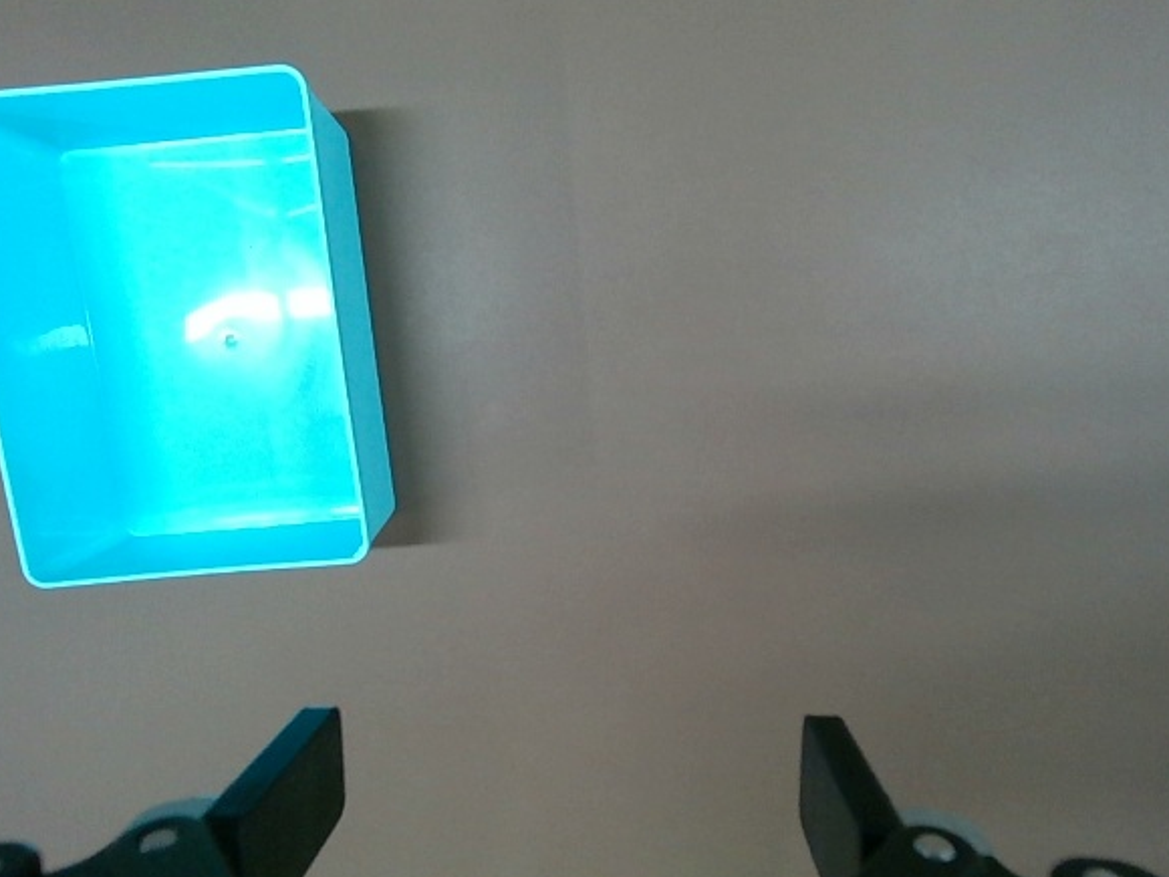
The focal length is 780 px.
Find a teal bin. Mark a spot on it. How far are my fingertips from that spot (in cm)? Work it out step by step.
Where the fingertips would meet: at (574, 759), depth ≈ 16.4 cm
Teal bin: at (176, 345), depth ≈ 60.6 cm
Forward = object depth − fingertip depth = 60.6 − 16.4 = 44.2 cm
Right of the fingertips ≈ -33.8 cm
Down from the fingertips ≈ -15.5 cm
Straight-line distance = √(forward² + right² + down²) = √(44.2² + (-33.8)² + (-15.5)²) = 57.8 cm
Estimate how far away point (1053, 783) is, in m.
0.66
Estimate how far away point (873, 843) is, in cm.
11.3
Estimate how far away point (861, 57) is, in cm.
57.4
